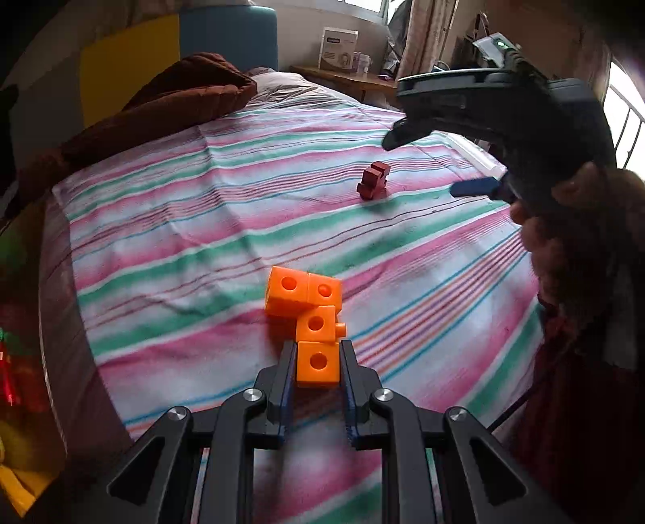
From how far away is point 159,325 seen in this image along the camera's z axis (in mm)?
128

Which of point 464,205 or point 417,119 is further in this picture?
point 464,205

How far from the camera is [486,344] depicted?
149 mm

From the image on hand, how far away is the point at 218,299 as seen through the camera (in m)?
0.147

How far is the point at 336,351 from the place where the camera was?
113 mm

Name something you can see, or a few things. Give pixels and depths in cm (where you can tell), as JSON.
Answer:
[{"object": "striped bedspread", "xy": [202, 242], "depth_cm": 17.4}, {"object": "brown blanket", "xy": [161, 105], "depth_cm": 25.2}, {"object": "box", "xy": [337, 48]}]

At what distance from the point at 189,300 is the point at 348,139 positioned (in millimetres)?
320

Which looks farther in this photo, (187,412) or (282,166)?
(282,166)

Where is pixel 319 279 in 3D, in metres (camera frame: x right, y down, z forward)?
(0.001, -0.001, 0.132)

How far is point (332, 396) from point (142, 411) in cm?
10.5

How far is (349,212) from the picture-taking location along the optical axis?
217 millimetres

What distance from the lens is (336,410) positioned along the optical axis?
4.56 inches

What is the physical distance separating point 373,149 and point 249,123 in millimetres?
196

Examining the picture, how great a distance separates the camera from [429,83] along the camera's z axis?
9.6 cm

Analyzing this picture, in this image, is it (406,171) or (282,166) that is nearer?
(282,166)

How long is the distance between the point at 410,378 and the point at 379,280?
0.239 feet

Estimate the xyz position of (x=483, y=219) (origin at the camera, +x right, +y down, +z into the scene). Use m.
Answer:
(0.209, -0.078, 0.254)

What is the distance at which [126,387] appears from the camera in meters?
0.101
